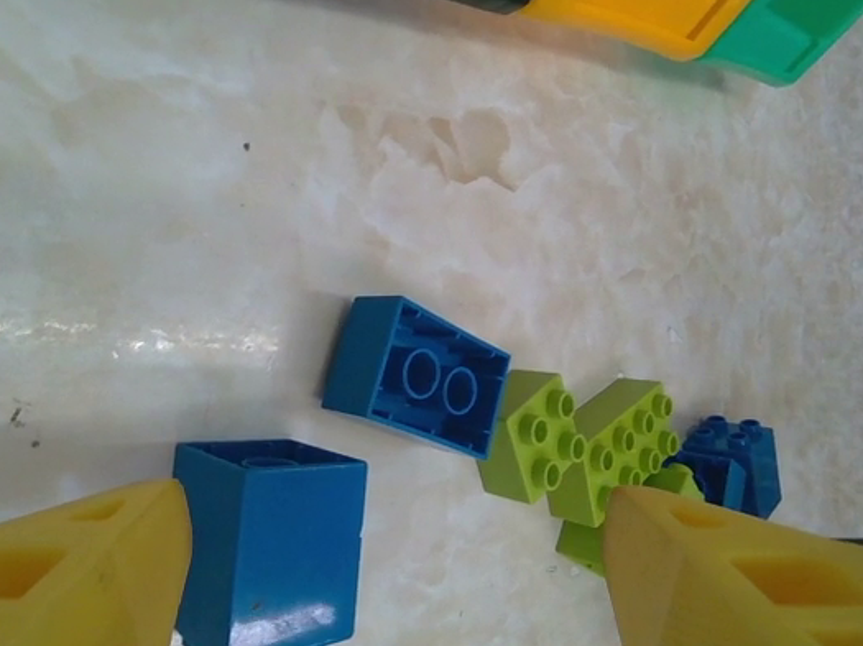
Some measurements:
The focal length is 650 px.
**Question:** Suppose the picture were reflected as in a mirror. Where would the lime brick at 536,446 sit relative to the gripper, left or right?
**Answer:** Left

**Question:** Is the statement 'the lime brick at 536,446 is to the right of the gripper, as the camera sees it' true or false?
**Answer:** True

